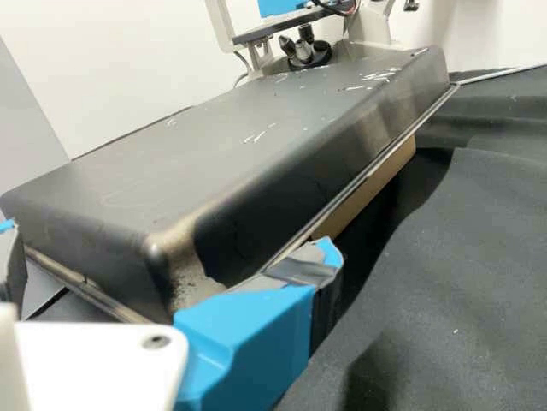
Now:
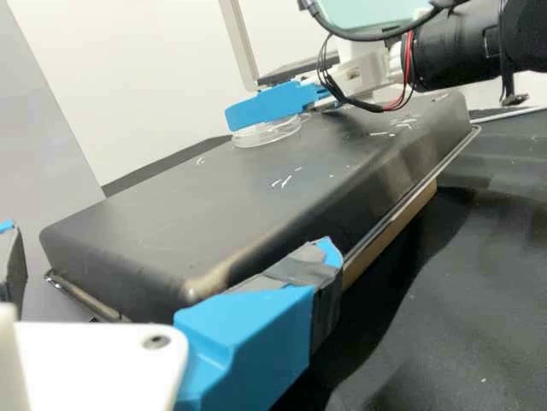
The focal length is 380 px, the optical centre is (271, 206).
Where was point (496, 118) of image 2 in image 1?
[476, 80]
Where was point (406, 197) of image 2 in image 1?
[383, 153]
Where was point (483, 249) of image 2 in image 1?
[459, 206]
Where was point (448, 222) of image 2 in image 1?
[425, 181]
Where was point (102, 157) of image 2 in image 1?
[73, 126]
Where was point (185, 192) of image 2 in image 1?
[154, 151]
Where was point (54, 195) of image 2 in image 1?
[13, 158]
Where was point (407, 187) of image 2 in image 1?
[384, 142]
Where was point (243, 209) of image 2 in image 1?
[212, 165]
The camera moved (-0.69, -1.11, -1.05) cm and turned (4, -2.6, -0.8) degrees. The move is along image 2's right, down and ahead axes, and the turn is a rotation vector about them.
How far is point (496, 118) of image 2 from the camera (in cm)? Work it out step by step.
Same point in image 1: (476, 80)
Lens distortion: small
Corrected for the turn = (476, 80) rotated by (-4, 2.6, 0.8) degrees = (496, 109)
Parallax in y = 109 - 118 = -9 px, too small to triangulate
Estimated depth ≈ 59.9 cm
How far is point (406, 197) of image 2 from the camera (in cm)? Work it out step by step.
Same point in image 1: (383, 153)
Lens distortion: small
Corrected for the turn = (383, 153) rotated by (-4, 2.6, 0.8) degrees = (402, 181)
Parallax in y = 181 - 197 = -16 px
Pixels from centre = 181 - 206 = -25 px
Depth = (focal length × move down - pixels from centre × move ahead) / parallax = (380 × (-1.11) - (-25) × (-1.05)) / (-16) = (-421.8 - 26.25) / (-16) = -448.05 / (-16) = 28.0 cm
